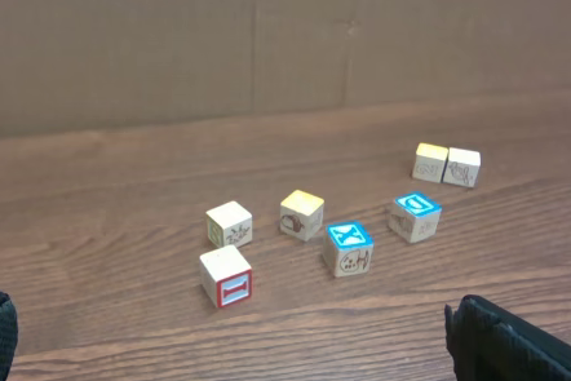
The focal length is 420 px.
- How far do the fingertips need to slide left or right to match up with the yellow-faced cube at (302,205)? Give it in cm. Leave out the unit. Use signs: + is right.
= 6.4
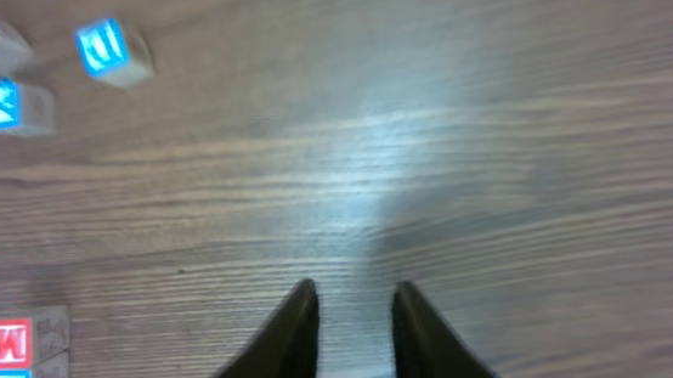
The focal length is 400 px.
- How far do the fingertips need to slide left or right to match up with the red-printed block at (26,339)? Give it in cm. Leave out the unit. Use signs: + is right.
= -20.8
